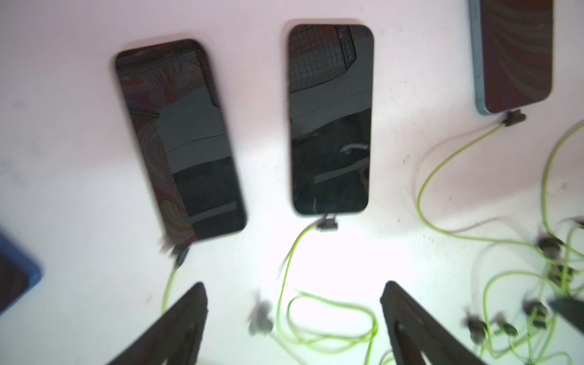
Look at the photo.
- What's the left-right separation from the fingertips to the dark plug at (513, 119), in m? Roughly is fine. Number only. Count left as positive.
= -0.21
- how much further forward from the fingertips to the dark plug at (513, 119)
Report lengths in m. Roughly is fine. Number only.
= 0.13
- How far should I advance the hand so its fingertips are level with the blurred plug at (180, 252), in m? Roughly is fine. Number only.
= 0.07
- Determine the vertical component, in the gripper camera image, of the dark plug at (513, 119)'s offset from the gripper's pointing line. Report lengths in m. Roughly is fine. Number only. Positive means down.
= -0.05
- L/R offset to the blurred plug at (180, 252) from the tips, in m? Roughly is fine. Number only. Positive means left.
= 0.10
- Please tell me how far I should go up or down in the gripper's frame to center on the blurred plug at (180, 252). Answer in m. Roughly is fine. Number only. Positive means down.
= 0.05
